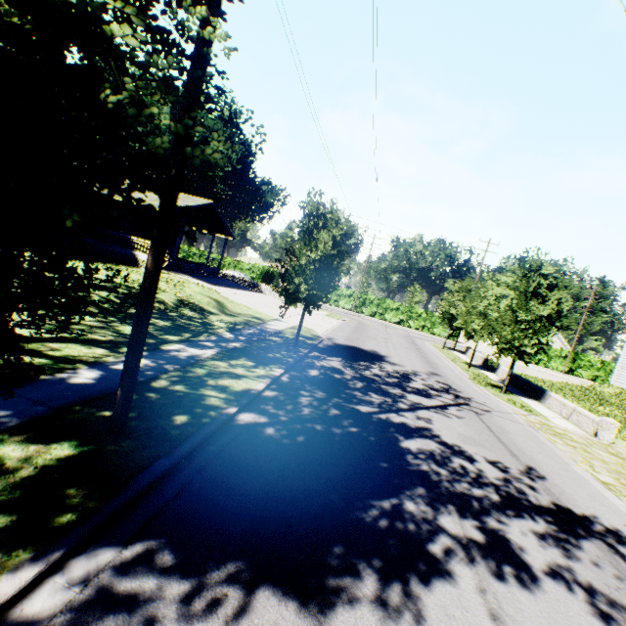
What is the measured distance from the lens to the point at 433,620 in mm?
3340

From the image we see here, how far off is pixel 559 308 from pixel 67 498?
1813 cm

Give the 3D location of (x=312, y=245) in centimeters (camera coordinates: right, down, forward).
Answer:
(-2, -274, 1279)

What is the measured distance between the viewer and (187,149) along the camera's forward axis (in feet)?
5.76

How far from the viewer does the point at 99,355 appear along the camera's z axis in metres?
7.58

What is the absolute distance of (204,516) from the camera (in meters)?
3.86

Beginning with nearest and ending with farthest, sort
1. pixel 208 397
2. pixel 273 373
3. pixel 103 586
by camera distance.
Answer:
1. pixel 103 586
2. pixel 208 397
3. pixel 273 373

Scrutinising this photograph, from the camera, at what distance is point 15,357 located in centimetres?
291

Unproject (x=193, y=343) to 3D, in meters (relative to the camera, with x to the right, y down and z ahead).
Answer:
(-3.92, 1.01, 10.25)

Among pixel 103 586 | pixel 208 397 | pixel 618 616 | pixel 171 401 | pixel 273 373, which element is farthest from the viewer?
pixel 273 373

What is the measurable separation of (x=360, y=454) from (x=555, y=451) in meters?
7.64

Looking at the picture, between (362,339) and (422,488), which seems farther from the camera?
(362,339)

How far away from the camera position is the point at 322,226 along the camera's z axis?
13055mm

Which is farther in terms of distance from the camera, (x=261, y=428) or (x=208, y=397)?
(x=208, y=397)

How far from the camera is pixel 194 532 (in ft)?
11.8

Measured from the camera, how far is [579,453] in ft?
33.6

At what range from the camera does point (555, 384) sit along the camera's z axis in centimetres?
2498

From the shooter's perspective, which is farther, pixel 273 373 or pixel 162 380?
pixel 273 373

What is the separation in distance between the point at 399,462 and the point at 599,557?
3.35m

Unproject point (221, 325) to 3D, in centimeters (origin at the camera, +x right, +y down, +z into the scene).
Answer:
(-426, 57, 1457)

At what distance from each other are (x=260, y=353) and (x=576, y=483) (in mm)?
9600

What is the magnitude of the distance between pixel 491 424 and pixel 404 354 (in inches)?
404

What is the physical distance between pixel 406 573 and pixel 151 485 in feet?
11.1
